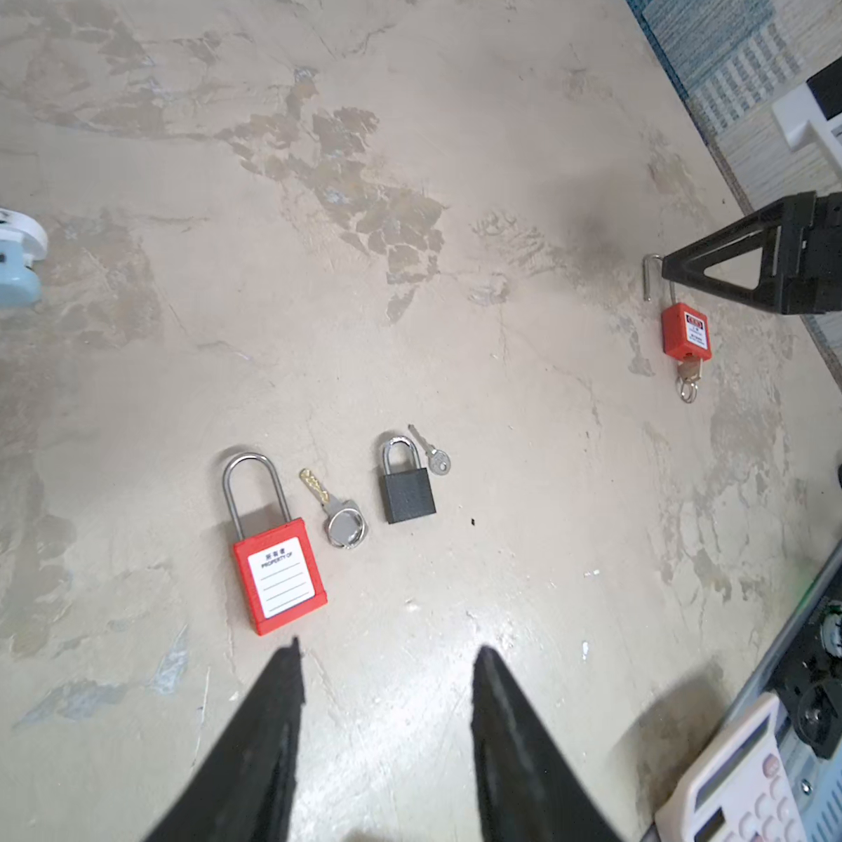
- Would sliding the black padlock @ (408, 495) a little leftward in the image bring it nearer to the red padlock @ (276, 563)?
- yes
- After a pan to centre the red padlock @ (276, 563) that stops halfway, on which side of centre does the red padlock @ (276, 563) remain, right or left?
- left
